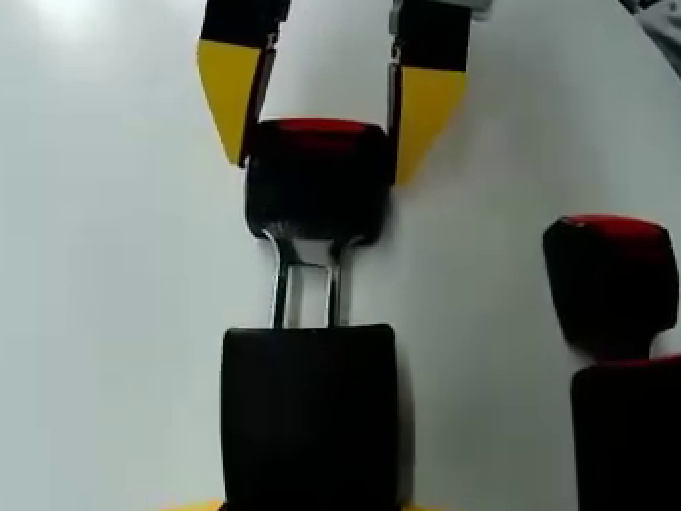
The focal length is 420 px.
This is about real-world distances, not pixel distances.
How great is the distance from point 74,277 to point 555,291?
0.653ft

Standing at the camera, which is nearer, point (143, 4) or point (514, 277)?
point (514, 277)

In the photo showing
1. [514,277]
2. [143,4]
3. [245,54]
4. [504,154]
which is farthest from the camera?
[143,4]

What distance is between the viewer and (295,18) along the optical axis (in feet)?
0.736

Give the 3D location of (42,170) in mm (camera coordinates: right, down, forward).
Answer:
(-164, -53, 188)

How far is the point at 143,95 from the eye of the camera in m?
0.204

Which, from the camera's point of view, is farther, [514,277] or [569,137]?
[569,137]

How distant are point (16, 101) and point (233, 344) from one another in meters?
0.268

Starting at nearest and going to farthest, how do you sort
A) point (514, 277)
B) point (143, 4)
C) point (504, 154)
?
1. point (514, 277)
2. point (504, 154)
3. point (143, 4)

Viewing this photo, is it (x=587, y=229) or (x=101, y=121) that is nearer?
(x=587, y=229)

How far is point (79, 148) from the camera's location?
0.192m

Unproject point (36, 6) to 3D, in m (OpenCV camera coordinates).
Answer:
(-0.306, -0.278, 0.296)

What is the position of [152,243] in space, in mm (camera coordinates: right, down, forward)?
(-79, -6, 165)

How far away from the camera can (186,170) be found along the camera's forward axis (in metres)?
0.179

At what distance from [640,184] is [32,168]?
1.077ft

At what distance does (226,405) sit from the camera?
10.8 cm

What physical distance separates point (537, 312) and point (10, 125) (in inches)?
12.78

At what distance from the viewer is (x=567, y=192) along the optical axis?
16.9 cm

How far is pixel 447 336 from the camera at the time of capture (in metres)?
0.145

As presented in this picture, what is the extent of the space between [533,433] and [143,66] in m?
0.274

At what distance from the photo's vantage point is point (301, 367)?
0.112m

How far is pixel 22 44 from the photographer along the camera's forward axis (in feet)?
0.855

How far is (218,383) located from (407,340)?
70mm
